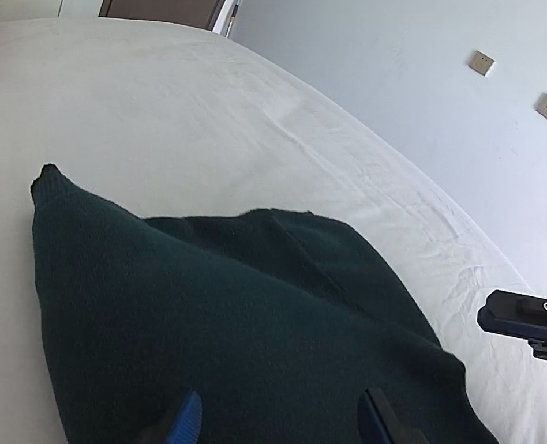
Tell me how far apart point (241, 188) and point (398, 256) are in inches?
7.09

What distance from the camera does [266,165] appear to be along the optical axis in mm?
417

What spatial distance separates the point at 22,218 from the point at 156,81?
1.264 feet

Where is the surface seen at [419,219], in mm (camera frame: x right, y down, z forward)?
(201, -10, 469)

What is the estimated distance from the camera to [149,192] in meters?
0.30

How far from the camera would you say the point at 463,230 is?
0.51 metres

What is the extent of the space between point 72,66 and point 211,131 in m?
0.31

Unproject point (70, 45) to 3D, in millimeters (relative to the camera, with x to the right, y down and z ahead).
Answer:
(-411, -396, 594)

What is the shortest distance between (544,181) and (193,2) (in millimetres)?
2266

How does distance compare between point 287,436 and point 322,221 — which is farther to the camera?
point 322,221

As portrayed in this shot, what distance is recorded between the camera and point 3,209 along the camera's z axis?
0.22m

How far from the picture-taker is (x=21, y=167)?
26.5 centimetres

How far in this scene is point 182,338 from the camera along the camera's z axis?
0.17 metres

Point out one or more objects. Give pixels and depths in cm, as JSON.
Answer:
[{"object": "dark green garment", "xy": [231, 364], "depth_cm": 16.3}]

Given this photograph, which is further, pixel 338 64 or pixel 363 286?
pixel 338 64

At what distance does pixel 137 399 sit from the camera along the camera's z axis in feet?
0.45

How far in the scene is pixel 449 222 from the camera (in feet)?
1.65

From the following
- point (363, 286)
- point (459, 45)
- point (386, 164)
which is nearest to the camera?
point (363, 286)
